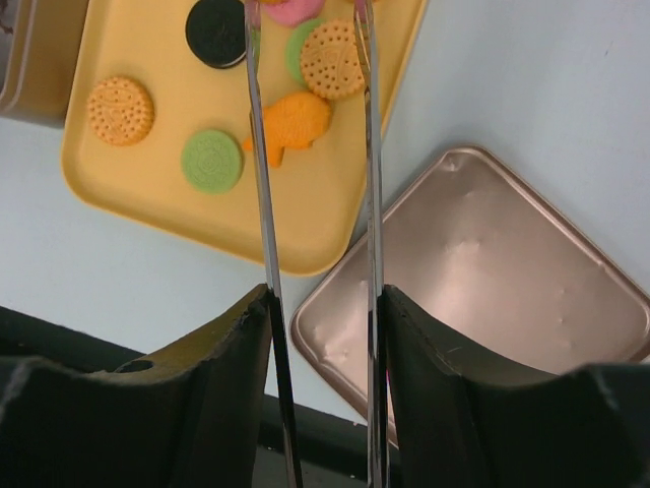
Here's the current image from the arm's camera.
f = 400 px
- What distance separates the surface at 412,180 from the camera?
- 0.266 m
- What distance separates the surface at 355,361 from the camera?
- 0.286 m
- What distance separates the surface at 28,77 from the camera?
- 0.245 m
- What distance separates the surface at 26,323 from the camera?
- 0.328 m
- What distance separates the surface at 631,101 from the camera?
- 0.241 m
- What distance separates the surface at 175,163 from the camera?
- 0.286 m
